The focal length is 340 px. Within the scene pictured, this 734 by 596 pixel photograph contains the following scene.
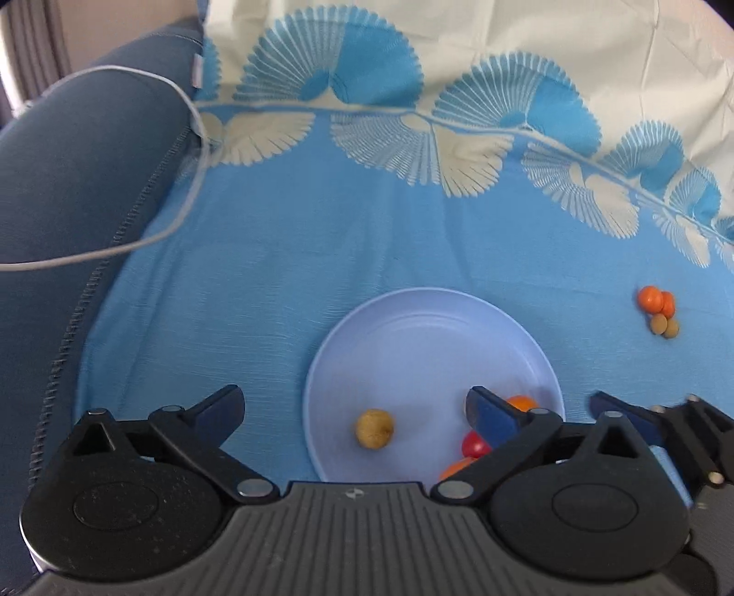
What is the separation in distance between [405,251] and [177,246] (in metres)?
0.215

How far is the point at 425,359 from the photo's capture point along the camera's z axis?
0.252 metres

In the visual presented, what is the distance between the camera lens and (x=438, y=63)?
0.369m

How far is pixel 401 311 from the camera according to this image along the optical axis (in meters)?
0.260

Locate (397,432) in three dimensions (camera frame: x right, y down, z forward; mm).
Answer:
(27, 85, 221)

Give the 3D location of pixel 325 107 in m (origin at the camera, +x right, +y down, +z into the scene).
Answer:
(-0.046, -0.281, 0.420)

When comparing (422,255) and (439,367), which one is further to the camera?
(422,255)

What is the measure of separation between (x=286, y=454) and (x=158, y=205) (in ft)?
0.933

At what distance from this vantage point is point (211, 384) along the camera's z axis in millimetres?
224

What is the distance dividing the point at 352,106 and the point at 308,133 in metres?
0.076

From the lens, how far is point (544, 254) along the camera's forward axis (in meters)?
0.340

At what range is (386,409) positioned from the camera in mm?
229

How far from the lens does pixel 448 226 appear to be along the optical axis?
336mm

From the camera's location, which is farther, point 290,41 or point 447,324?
point 290,41

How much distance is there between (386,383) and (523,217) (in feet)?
0.903

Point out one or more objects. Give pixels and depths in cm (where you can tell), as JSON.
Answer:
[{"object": "brown fruit", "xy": [374, 428], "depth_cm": 20.4}, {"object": "blue bedsheet", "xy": [320, 238], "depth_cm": 30.9}, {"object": "dark blue cushion", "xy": [69, 183]}, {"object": "white cable", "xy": [142, 244]}, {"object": "patterned cover", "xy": [458, 114], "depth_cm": 42.0}]

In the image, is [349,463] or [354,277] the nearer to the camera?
[349,463]

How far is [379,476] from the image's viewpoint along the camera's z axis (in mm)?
201
